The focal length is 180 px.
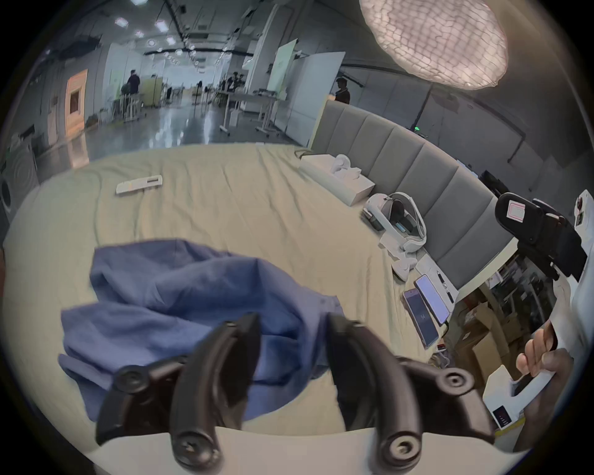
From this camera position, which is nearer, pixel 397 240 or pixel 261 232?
pixel 261 232

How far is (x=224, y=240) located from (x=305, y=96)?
331.8 centimetres

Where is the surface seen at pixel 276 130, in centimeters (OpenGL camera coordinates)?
(-45.9, 236.2, -338.0)

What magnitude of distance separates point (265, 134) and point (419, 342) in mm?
3600

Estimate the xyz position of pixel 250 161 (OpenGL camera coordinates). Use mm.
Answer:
(-191, 314, -663)

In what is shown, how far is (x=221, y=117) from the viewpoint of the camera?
337.9 cm

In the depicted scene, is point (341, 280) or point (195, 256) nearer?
point (195, 256)

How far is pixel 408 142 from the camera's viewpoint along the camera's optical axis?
54.2 cm

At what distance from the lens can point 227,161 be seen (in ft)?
2.022

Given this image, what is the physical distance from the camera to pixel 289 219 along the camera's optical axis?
1.506ft

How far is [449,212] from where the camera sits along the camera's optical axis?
0.470 m

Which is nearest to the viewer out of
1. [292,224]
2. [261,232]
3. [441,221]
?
[261,232]

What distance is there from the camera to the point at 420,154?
517mm

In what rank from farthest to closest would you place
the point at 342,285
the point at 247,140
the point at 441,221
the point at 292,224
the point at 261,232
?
the point at 247,140, the point at 441,221, the point at 292,224, the point at 261,232, the point at 342,285

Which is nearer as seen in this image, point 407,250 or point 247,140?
point 407,250

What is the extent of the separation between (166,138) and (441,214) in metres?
3.270

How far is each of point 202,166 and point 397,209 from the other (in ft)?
2.453

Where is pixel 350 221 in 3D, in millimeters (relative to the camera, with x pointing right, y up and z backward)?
(171, 55, -548)

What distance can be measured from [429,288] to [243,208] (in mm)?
592

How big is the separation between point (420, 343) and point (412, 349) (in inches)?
1.46

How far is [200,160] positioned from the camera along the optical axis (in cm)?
57.3

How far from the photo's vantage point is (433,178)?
1.633 feet

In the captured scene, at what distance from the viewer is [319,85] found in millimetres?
2099
